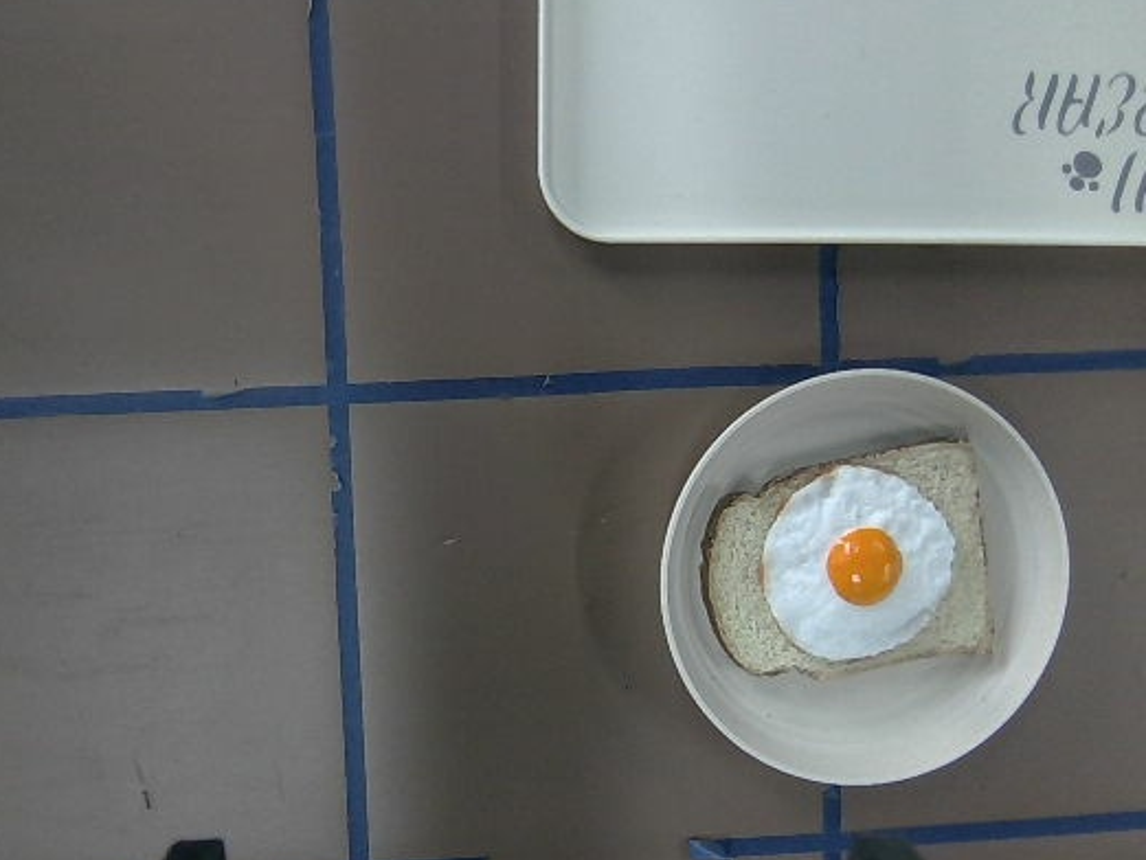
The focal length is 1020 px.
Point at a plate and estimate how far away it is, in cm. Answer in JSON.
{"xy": [885, 725], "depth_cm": 50.4}
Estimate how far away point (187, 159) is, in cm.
47.5
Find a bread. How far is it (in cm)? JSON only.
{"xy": [938, 468], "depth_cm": 48.4}
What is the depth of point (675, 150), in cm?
48.3
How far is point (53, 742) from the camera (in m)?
0.49
